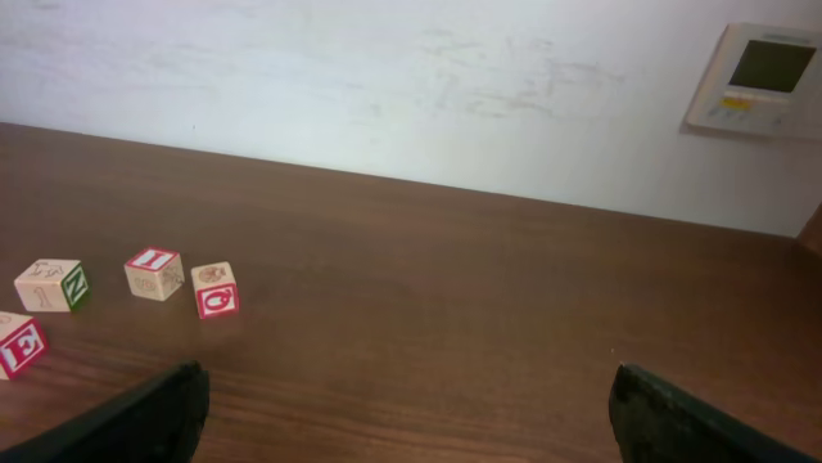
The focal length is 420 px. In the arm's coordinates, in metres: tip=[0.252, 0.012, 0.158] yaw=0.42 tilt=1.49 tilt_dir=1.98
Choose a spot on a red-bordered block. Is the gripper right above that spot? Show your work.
Red-bordered block: at (218, 297)
Where the gripper would land: below the picture
Gap right in the picture ≈ -0.135 m
Gap up in the picture ≈ 0.196 m
Picture right, in the arm's axes = (cos(yaw), sin(yaw)) = (cos(0.42), sin(0.42)) = (0.913, 0.408)
Picture up, in the arm's axes = (-sin(yaw), cos(yaw)) = (-0.408, 0.913)
Move = gap right * picture right + gap up * picture up = -0.135 * (0.913, 0.408) + 0.196 * (-0.408, 0.913) = (-0.203, 0.124) m
New position = tip + move = (0.252, 0.012) + (-0.203, 0.124) = (0.049, 0.136) m
Length of the move = sqrt((-0.203)^2 + 0.124^2) = 0.238 m
Lined up (within 0.02 m)? 0.238 >= 0.02, so no
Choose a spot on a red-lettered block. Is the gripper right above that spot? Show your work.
Red-lettered block: at (23, 346)
Where the gripper would land: below the picture
Gap right in the picture ≈ -0.237 m
Gap up in the picture ≈ 0.133 m
Picture right, in the arm's axes = (cos(yaw), sin(yaw)) = (cos(0.42), sin(0.42)) = (0.913, 0.408)
Picture up, in the arm's axes = (-sin(yaw), cos(yaw)) = (-0.408, 0.913)
Move = gap right * picture right + gap up * picture up = -0.237 * (0.913, 0.408) + 0.133 * (-0.408, 0.913) = (-0.271, 0.025) m
New position = tip + move = (0.252, 0.012) + (-0.271, 0.025) = (-0.019, 0.037) m
Length of the move = sqrt((-0.271)^2 + 0.025^2) = 0.272 m
Lined up (within 0.02 m)? 0.272 >= 0.02, so no
